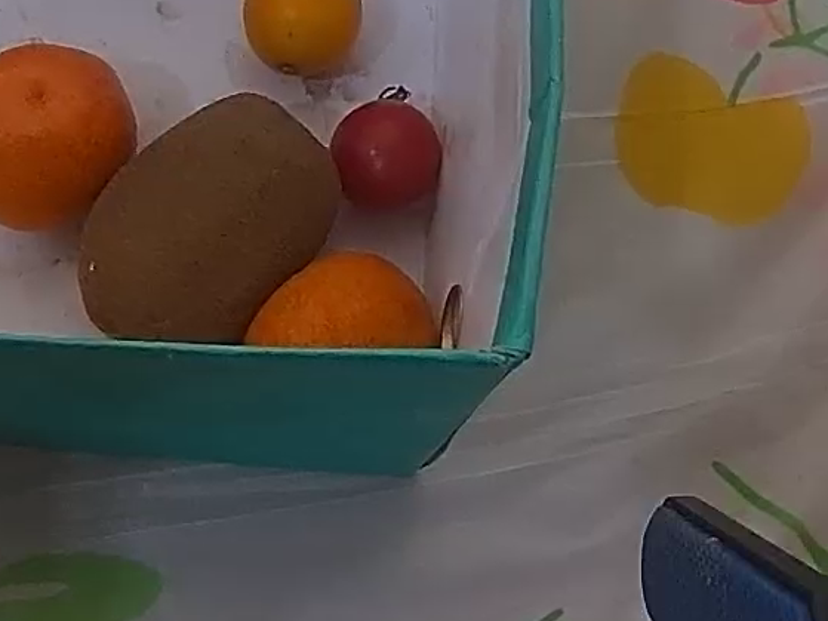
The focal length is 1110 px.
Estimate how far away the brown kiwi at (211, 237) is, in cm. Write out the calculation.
Actual span ≈ 4.6 cm
Opposite edges: (129, 160), (272, 293)
Span in pixels = sqrt((272 - 129)^2 + (293 - 160)^2) = 195 px
Distance = focal length * actual span / span in pixels = 1110 * 4.6 / 195 = 26.2 cm
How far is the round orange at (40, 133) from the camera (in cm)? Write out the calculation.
Actual span ≈ 4.4 cm
Opposite edges: (0, 52), (81, 214)
Span in pixels = sqrt((81 - 0)^2 + (214 - 52)^2) = 181 px
Distance = focal length * actual span / span in pixels = 1110 * 4.4 / 181 = 27.0 cm
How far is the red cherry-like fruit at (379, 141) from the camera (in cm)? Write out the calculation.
Actual span ≈ 2.7 cm
Opposite edges: (362, 106), (411, 205)
Span in pixels = sqrt((411 - 362)^2 + (205 - 106)^2) = 110 px
Distance = focal length * actual span / span in pixels = 1110 * 2.7 / 110 = 27.2 cm
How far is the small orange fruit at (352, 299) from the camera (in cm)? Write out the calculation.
Actual span ≈ 3.4 cm
Opposite edges: (268, 299), (425, 299)
Span in pixels = 425 - 268 = 157 px
Distance = focal length * actual span / span in pixels = 1110 * 3.4 / 157 = 24.0 cm
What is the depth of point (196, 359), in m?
0.17
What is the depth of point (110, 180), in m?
0.26
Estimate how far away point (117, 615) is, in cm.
25.2
